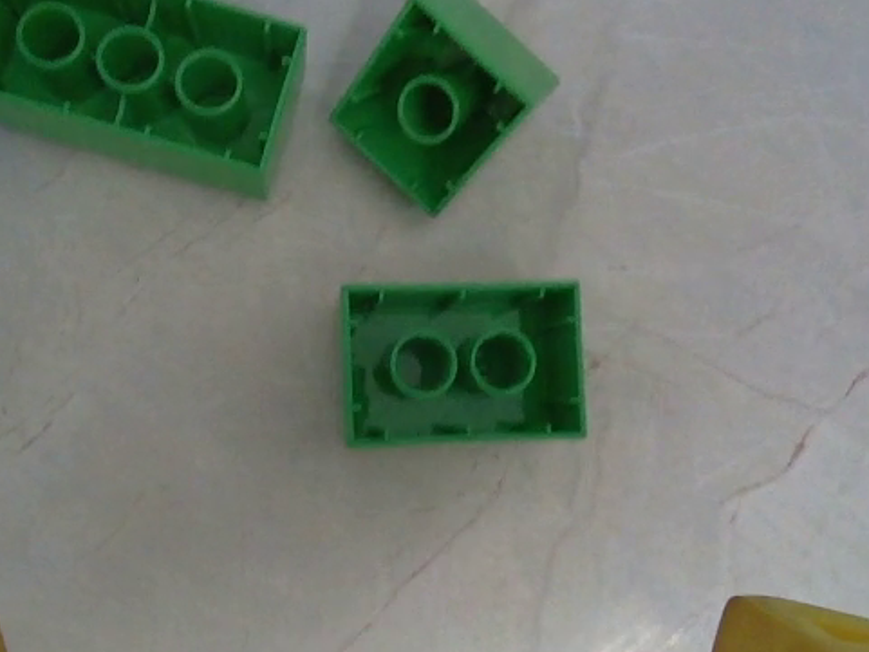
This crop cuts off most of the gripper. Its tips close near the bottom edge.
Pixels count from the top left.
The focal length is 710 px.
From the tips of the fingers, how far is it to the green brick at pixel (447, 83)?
Distance is 104 millimeters.

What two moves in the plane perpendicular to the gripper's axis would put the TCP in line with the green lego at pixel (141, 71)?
Move 45 millimeters left and 64 millimeters up.

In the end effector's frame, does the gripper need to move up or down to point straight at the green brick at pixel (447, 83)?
It's up in the gripper's frame.

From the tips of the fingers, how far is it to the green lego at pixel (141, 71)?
Distance is 122 millimeters.

